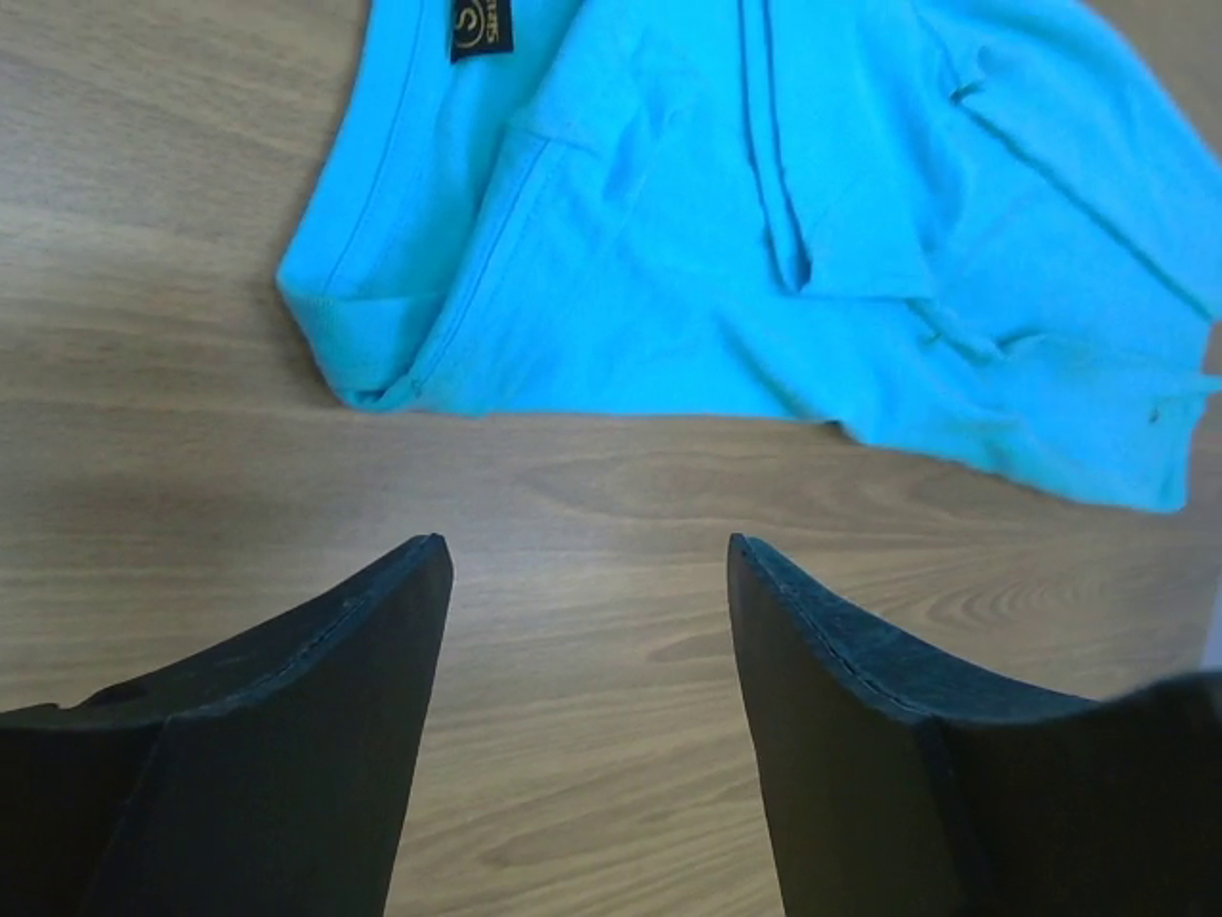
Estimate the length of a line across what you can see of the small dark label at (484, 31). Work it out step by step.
Physical size ~ 1.5 cm
Endpoints: (453, 31), (510, 31)
Size in the image = 510 - 453 = 57 px
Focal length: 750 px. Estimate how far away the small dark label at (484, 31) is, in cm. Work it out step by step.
Depth = focal length * physical size / size in the image = 750 * 1.5 / 57 = 19.7 cm
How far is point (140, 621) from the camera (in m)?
0.185
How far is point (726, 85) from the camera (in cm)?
24.9
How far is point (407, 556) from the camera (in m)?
0.129
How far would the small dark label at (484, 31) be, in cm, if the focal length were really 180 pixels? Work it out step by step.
Depth = focal length * physical size / size in the image = 180 * 1.5 / 57 = 4.7 cm
